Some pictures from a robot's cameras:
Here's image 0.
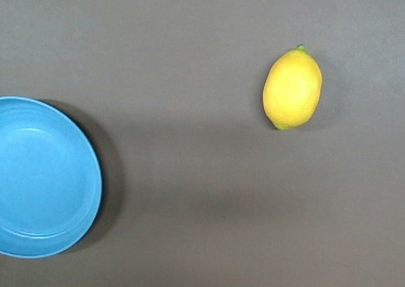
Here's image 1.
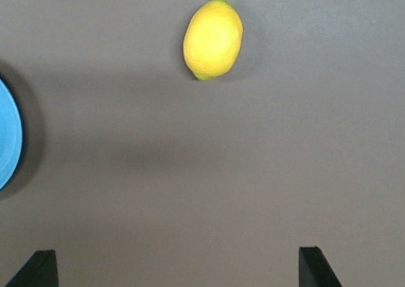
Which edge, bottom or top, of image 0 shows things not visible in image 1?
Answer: top
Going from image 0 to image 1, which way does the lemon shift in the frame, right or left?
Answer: left
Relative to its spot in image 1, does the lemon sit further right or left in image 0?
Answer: right
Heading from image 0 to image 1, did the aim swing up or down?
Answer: down
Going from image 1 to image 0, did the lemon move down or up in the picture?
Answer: down
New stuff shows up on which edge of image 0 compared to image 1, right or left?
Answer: left
